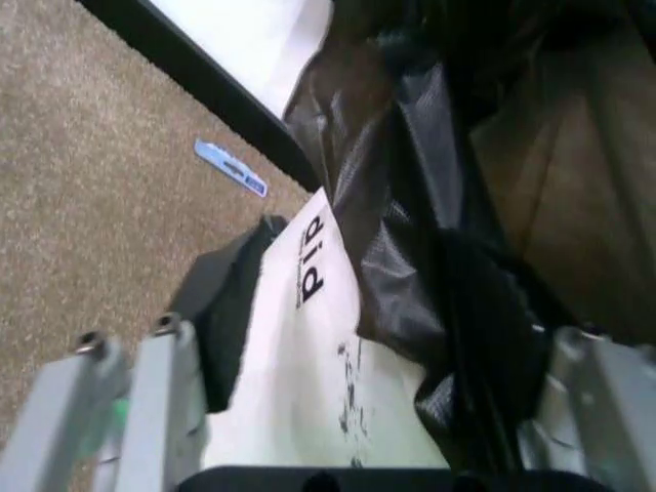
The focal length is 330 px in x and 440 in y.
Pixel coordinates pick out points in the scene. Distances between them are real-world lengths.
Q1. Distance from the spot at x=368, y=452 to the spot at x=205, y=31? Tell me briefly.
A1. About 40.7 centimeters.

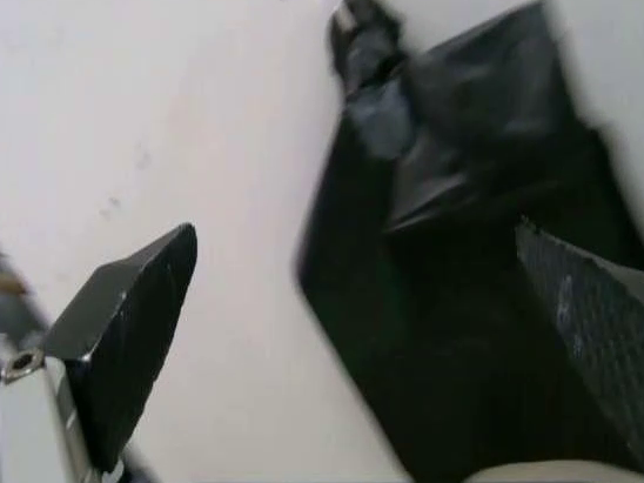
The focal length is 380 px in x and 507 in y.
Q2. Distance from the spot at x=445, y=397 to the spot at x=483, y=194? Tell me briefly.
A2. About 19.2 centimeters.

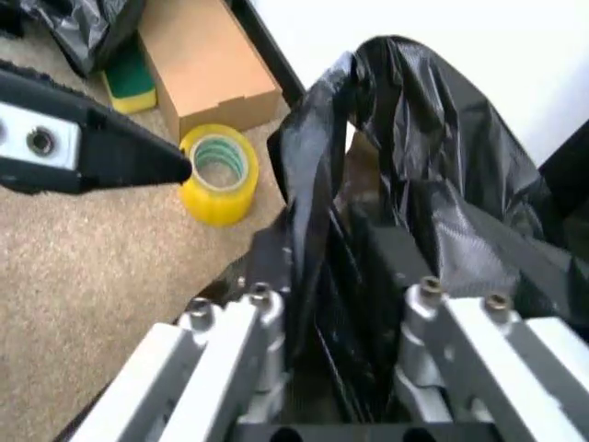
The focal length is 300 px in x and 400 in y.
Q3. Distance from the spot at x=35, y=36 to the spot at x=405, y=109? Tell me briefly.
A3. About 59.6 centimeters.

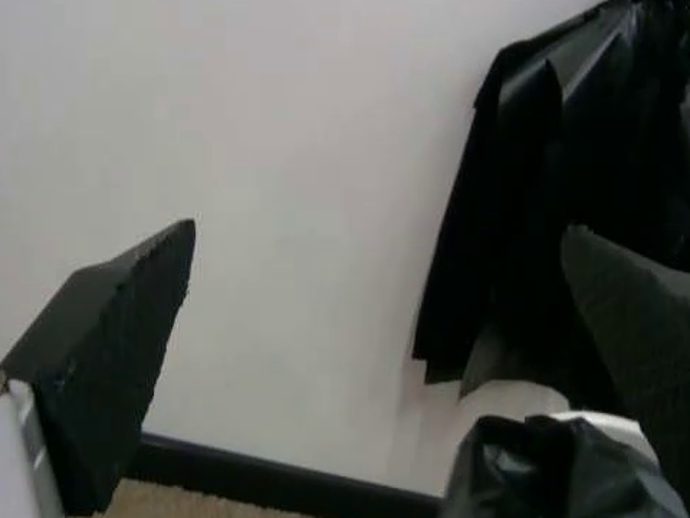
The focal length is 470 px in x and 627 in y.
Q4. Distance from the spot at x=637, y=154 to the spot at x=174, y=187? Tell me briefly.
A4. About 46.8 centimeters.

